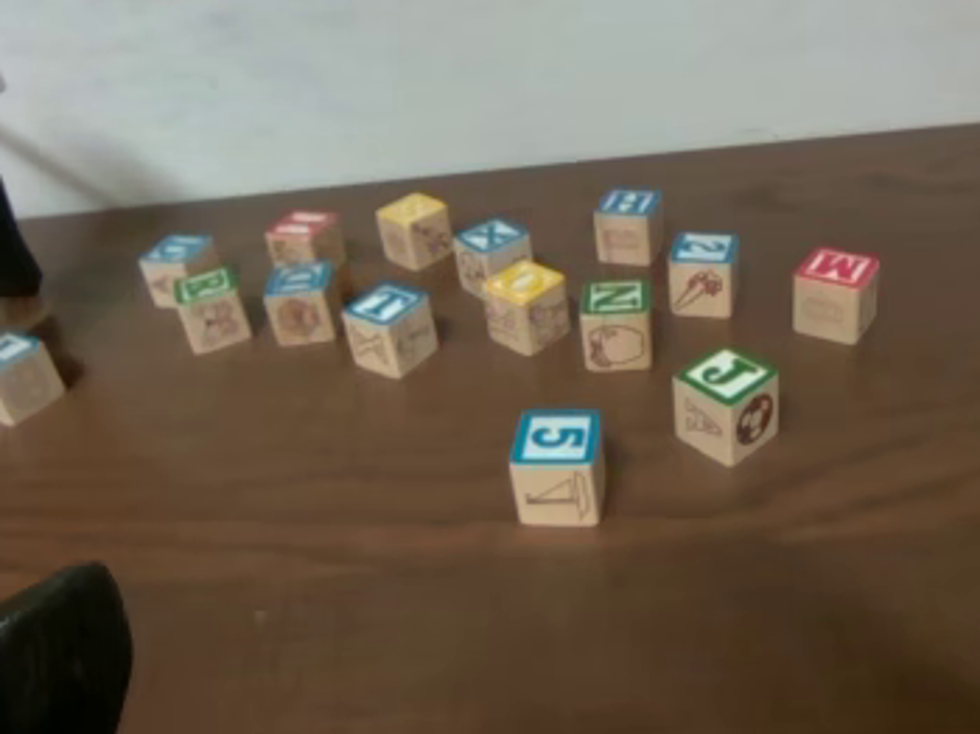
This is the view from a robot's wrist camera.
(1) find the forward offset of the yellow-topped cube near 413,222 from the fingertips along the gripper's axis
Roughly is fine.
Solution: 0.40 meters ahead.
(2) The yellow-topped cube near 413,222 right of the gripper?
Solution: No.
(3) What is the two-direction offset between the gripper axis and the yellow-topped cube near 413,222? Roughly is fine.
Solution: You'd move 0.09 meters left and 0.09 meters down.
